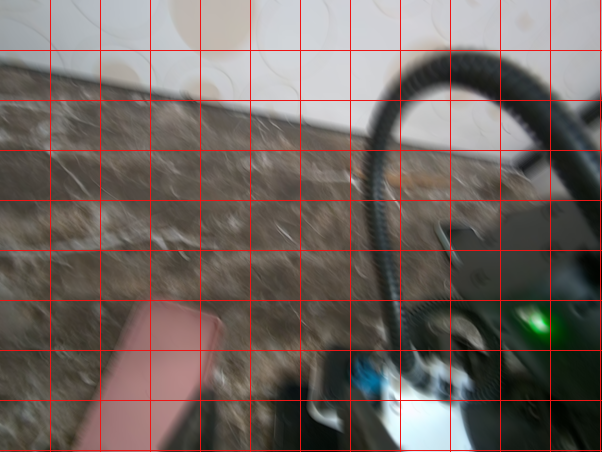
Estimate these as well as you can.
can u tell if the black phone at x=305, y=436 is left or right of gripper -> right
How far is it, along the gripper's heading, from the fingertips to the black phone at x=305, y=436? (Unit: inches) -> Roughly 4 inches.
